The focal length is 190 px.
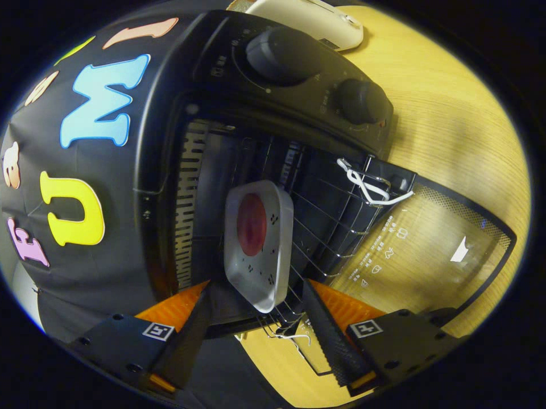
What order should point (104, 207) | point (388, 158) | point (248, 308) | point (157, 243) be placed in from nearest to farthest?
point (157, 243), point (388, 158), point (248, 308), point (104, 207)

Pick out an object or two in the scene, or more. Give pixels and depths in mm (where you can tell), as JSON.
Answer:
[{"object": "white square dish", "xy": [272, 278], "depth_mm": 171}, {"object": "black toaster oven", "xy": [211, 68]}, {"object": "white cord", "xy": [367, 190]}, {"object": "wire rack", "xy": [330, 227]}, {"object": "wooden table", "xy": [450, 113]}]

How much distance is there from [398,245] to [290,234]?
4.32 inches

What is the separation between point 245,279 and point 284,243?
0.319ft

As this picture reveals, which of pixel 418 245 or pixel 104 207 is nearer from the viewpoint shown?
pixel 418 245

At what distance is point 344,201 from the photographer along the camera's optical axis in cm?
15.6

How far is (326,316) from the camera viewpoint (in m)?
0.087

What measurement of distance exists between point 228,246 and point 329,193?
16.8cm

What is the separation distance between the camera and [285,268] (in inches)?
6.61

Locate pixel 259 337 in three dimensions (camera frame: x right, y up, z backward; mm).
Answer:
(-27, -380, -352)

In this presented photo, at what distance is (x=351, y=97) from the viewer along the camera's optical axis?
0.286 ft

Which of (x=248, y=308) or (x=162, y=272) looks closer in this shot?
(x=162, y=272)

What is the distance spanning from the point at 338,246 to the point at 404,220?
7.2 cm

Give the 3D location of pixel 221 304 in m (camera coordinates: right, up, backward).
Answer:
(-0.069, -0.158, -0.216)

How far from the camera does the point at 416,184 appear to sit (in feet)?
0.342

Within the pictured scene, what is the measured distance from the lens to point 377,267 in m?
0.163

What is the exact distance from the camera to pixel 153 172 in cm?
6.8

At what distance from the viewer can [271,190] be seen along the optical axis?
0.183 m
